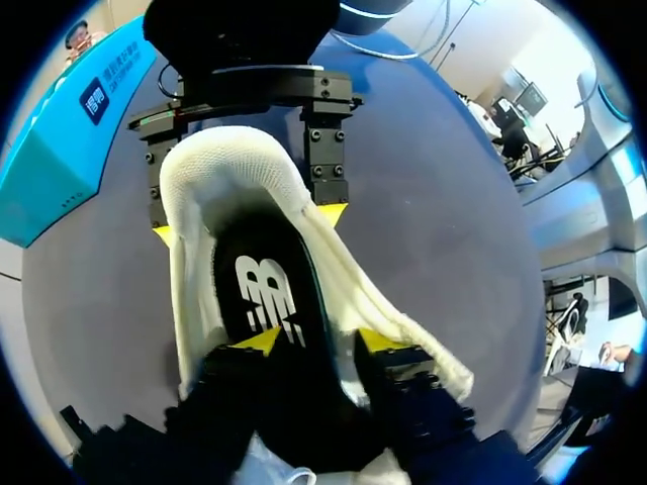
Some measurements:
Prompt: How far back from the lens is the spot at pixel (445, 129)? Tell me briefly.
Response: About 25.5 centimeters.

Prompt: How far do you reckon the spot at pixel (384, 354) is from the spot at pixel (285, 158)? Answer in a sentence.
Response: I get 8.3 centimeters.

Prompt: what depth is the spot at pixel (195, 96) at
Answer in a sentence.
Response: The spot at pixel (195, 96) sits about 7.4 centimeters away.

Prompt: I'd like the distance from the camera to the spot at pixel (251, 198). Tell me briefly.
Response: About 8.1 centimeters.

